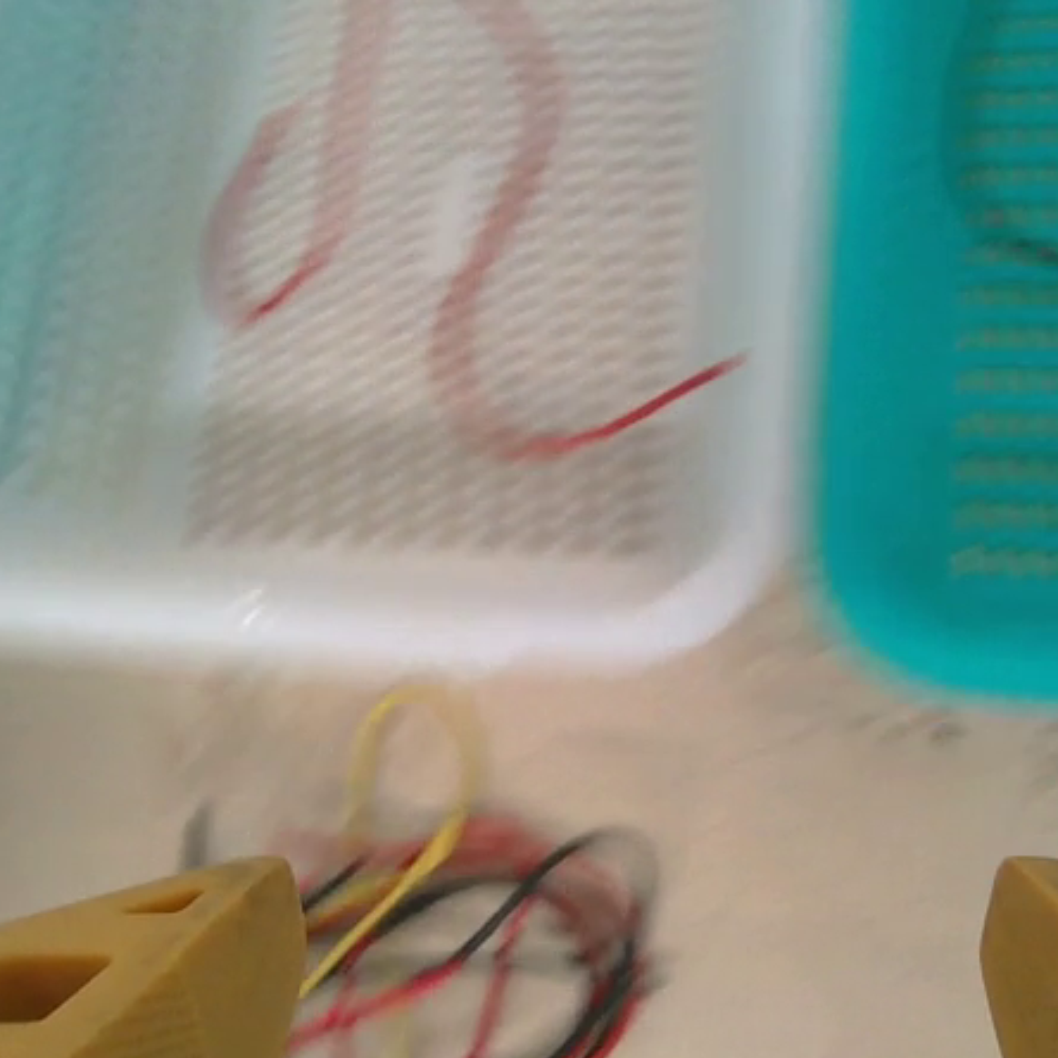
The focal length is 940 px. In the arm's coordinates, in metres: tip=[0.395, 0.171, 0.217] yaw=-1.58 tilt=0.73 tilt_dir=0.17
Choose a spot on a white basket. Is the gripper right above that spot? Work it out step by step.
White basket: at (127, 474)
Going straight down, the gripper lands at: (748, 835)
Offset right in the image: about -0.213 m
Offset up in the image: about 0.121 m
Image right, in the arm's axes = (cos(yaw), sin(yaw)) = (cos(-1.58), sin(-1.58)) = (-0.009, -1.000)
Image up, in the arm's axes = (-sin(yaw), cos(yaw)) = (1.000, -0.009)
Move = offset right * image right + offset up * image up = -0.213 * (-0.009, -1.000) + 0.121 * (1.000, -0.009) = (0.123, 0.212) m
Target = tip + move = (0.395, 0.171) + (0.123, 0.212) = (0.518, 0.383) m
Length of the move = sqrt(0.123^2 + 0.212^2) = 0.245 m
Lined up (within 0.02 m)? 0.245 >= 0.02, so no
